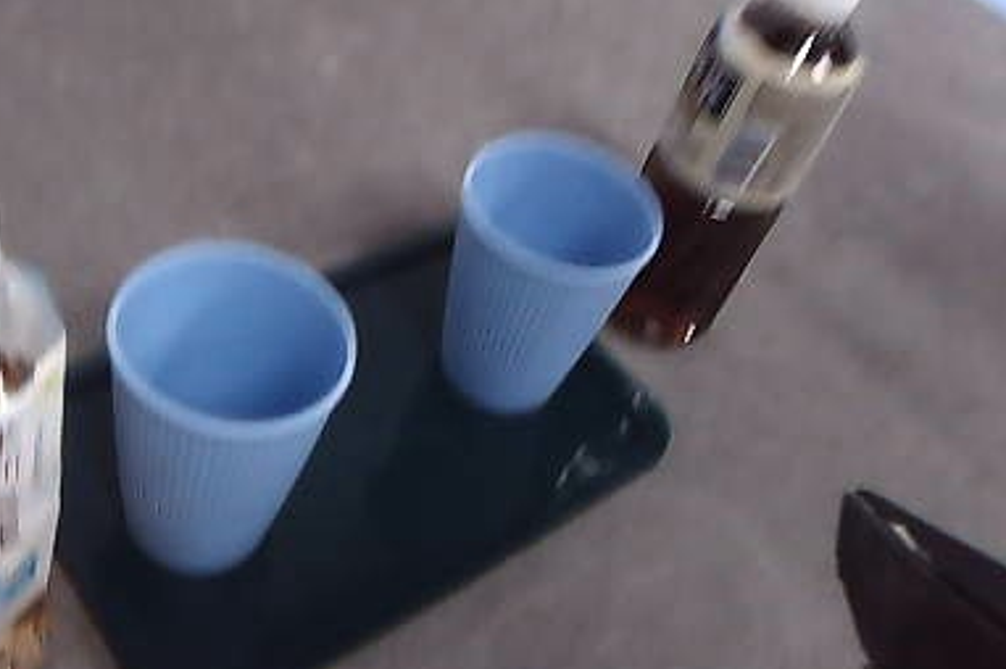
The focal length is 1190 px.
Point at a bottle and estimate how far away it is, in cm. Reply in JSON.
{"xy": [775, 75], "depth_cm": 50.2}
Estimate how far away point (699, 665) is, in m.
0.482
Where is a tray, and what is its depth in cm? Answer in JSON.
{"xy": [422, 488], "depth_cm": 50.9}
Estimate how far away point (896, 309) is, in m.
0.671
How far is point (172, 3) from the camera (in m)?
0.729
